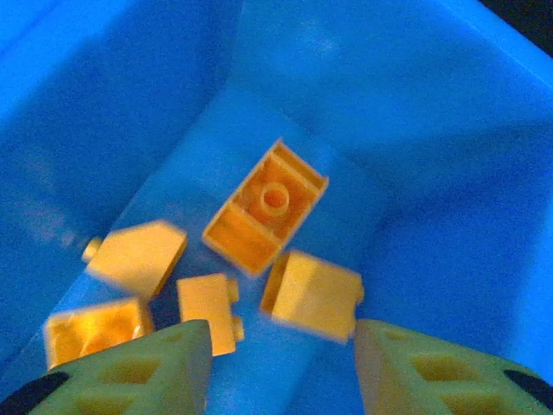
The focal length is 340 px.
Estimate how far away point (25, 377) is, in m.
0.149
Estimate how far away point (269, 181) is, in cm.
16.1
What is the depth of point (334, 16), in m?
0.131
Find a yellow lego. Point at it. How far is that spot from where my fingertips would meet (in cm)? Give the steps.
Where the fingertips would meet: pixel (282, 336), depth ≈ 9.3 cm
Yellow lego: pixel (256, 222), depth ≈ 14.9 cm
Forward = object depth − fingertip depth = 14.9 − 9.3 = 5.6 cm
Right of the fingertips ≈ -1.1 cm
Down from the fingertips ≈ -3.0 cm
Distance = √(forward² + right² + down²) = √(5.6² + (-1.1)² + (-3.0)²) = 6.4 cm
